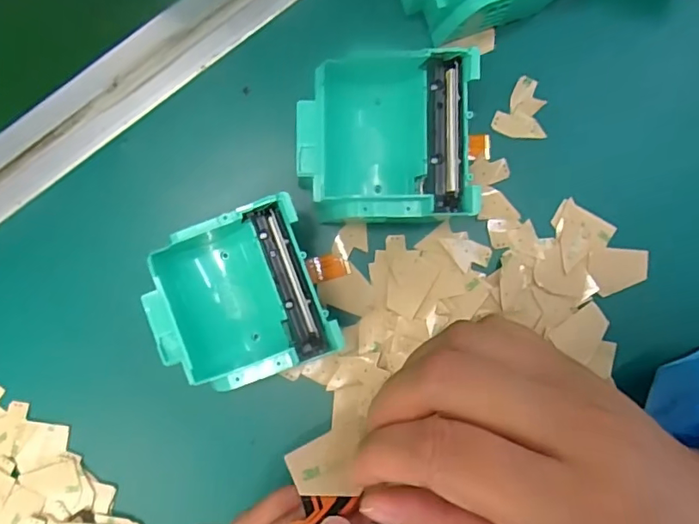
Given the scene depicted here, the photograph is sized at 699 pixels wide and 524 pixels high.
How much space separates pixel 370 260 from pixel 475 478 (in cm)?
13.4

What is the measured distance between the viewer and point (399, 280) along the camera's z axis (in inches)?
10.34

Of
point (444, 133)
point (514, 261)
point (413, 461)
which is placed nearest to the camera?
point (413, 461)

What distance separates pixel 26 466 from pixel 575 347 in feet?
0.91

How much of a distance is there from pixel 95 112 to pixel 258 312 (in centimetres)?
13.3

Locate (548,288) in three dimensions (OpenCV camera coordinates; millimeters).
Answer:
(97, 13, 261)

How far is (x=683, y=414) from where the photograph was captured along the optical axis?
0.21 m

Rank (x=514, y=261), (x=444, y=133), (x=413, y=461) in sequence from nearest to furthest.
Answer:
(x=413, y=461)
(x=444, y=133)
(x=514, y=261)

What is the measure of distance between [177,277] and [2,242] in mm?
104

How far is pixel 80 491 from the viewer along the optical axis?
26.4 cm

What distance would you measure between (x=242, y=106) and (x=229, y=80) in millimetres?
15

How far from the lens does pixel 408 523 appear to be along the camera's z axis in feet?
0.58

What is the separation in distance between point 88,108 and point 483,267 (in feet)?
0.71

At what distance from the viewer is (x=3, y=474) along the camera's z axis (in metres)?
0.27

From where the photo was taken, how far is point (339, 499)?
0.19 metres

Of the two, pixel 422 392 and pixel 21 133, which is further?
pixel 21 133

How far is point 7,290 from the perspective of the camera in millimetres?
275

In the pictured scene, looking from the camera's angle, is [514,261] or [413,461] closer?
[413,461]

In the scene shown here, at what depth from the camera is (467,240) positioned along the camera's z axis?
0.27m

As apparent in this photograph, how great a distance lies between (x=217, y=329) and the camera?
0.25 metres

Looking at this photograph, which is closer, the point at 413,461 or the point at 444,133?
the point at 413,461

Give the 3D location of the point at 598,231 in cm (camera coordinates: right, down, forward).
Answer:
(12.4, -1.5, 26.4)

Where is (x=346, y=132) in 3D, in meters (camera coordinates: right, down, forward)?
(-0.002, -0.059, 0.244)
